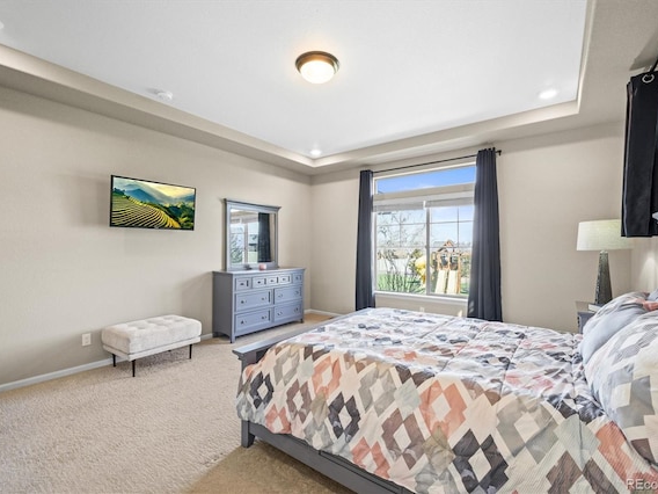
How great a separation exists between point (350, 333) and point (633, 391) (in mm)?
1535

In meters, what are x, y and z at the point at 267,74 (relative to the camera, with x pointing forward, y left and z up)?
(2.94, 0.57, 1.59)

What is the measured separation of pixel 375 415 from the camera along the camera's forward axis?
5.09ft

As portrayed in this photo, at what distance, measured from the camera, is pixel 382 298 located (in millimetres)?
5376

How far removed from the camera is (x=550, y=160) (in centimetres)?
397

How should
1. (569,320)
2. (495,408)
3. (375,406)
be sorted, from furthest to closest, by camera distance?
(569,320) → (375,406) → (495,408)

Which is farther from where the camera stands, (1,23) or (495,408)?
(1,23)

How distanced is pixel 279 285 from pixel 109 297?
2.20 metres

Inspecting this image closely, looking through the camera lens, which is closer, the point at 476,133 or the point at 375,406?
the point at 375,406

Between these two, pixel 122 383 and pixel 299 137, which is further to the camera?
pixel 299 137

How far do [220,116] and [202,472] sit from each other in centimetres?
356

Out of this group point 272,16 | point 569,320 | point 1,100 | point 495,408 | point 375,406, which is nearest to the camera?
point 495,408

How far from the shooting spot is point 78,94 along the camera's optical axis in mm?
3002

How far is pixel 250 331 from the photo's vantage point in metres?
4.53

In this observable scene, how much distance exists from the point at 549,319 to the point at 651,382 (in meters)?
3.40

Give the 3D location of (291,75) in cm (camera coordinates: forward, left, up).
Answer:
(296, 35, 159)

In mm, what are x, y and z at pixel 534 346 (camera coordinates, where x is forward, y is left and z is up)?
(2017, -1303, -627)

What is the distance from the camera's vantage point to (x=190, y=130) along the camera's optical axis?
3908mm

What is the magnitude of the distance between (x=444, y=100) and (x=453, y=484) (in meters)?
3.41

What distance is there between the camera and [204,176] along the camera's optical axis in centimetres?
444

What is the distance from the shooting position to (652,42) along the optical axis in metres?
2.18

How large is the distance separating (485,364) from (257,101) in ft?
10.7

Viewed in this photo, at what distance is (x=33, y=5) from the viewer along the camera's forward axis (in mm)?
2108
